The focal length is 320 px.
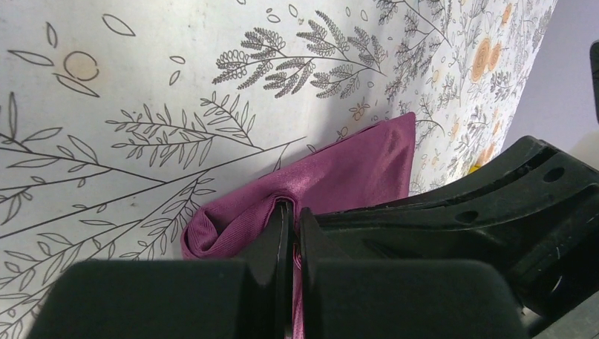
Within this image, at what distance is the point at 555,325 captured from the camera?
0.113 metres

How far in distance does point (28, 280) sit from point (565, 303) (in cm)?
17.6

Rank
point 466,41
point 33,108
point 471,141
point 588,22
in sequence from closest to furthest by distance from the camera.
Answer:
point 33,108 → point 466,41 → point 471,141 → point 588,22

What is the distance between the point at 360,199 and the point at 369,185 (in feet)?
0.037

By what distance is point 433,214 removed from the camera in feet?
0.458

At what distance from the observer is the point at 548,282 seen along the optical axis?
12.1cm

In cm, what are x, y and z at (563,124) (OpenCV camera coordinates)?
(41.6, -7.1, 49.7)

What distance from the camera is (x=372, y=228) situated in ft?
0.475

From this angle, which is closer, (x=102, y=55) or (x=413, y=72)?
(x=102, y=55)

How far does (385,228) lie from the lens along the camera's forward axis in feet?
0.467

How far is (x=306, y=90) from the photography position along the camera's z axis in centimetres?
14.3

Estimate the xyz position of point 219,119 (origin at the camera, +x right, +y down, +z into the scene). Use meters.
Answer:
(-0.029, -0.018, 0.115)

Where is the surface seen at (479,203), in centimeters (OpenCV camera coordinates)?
(7.5, 1.4, 13.2)

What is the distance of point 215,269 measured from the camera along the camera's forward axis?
3.4cm

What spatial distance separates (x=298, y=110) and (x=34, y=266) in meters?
0.106

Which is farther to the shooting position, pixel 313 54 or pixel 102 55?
pixel 313 54

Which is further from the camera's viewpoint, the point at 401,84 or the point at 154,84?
the point at 401,84

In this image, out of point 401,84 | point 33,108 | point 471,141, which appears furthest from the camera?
point 471,141

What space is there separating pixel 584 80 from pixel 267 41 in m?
0.570

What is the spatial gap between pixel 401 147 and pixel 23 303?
20.9 cm

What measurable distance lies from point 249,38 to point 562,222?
0.130 metres

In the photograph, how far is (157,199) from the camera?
108 mm

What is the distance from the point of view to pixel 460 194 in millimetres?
145
